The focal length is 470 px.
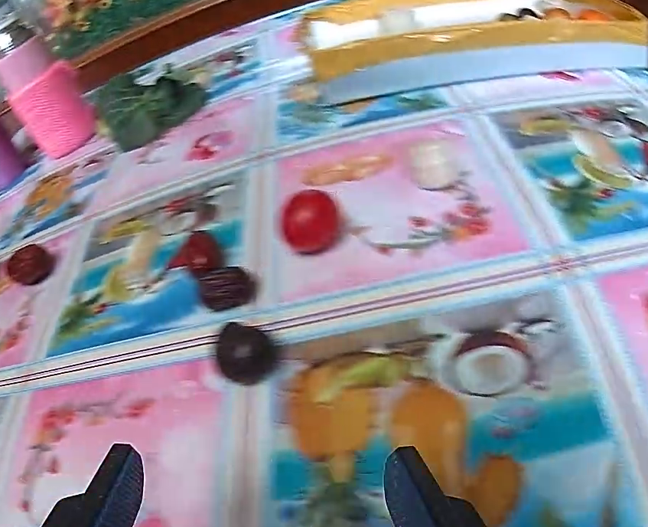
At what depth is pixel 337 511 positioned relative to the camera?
0.14 m

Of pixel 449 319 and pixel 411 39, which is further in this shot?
pixel 411 39

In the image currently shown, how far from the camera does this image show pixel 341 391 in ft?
0.58

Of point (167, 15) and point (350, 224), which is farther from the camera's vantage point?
point (167, 15)

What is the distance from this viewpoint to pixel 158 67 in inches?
22.30

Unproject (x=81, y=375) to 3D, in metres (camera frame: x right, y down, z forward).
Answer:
(-0.127, 0.057, 0.218)

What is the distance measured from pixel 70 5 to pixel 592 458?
1.51m

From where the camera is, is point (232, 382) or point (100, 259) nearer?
point (232, 382)

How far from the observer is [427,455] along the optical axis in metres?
0.15

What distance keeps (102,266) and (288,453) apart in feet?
0.64

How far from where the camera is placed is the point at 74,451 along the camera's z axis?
18.3 centimetres

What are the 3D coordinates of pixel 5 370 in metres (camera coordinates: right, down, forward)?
(-0.200, 0.062, 0.241)

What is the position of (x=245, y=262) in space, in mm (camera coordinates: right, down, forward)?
(-41, -1, 246)

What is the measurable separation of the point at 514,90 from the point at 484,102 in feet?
0.10

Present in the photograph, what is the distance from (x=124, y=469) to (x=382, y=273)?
14.8 cm

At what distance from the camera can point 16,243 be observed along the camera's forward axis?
14.17 inches

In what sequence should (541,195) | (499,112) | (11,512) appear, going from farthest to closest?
(499,112) → (541,195) → (11,512)

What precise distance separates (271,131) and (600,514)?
1.045 ft

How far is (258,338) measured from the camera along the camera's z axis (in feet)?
0.60

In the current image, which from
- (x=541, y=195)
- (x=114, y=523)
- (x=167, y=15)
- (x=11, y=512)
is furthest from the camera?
(x=167, y=15)

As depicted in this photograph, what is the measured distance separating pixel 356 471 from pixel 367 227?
127 mm

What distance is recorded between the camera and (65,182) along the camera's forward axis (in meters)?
0.42

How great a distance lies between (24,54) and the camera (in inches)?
15.72
